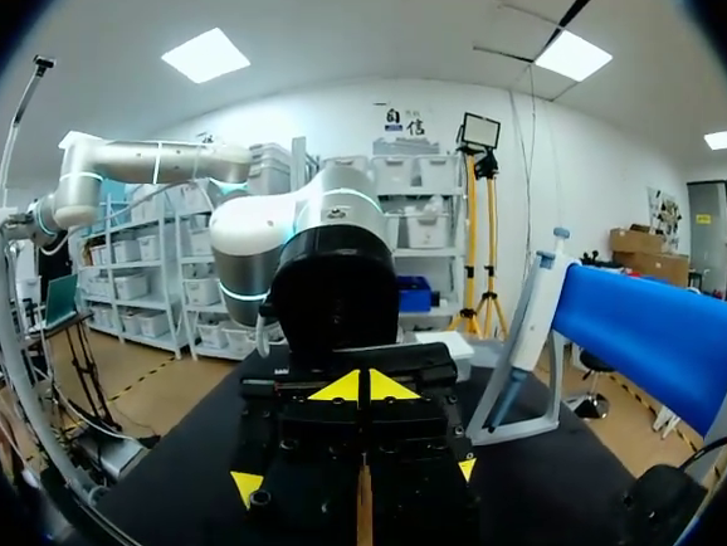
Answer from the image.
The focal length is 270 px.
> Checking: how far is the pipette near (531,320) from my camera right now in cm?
Looks like 21.5cm.
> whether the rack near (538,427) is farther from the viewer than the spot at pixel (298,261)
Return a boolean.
True
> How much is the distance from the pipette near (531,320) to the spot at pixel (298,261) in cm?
Roughly 22.0cm in a straight line.
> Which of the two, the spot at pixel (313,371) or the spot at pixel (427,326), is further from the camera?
Looks like the spot at pixel (427,326).
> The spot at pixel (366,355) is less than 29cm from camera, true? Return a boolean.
True
